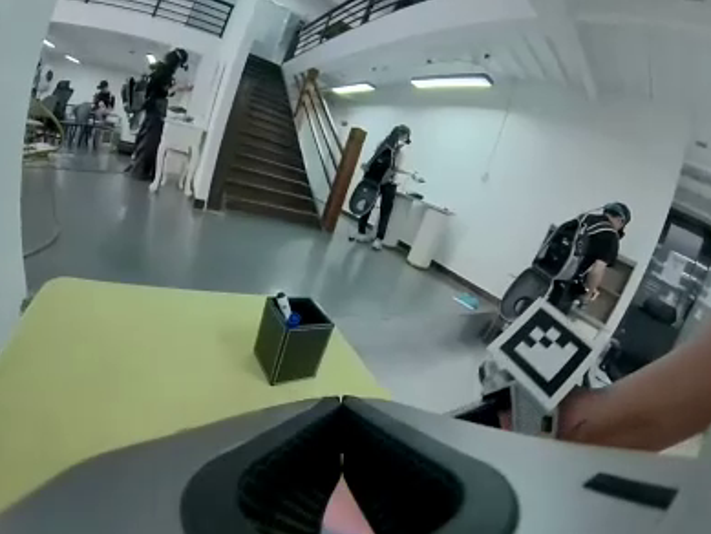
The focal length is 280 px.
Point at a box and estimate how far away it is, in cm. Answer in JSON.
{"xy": [291, 335], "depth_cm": 38.6}
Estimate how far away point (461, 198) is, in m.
3.183
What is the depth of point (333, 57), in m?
3.562
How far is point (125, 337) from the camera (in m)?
0.378
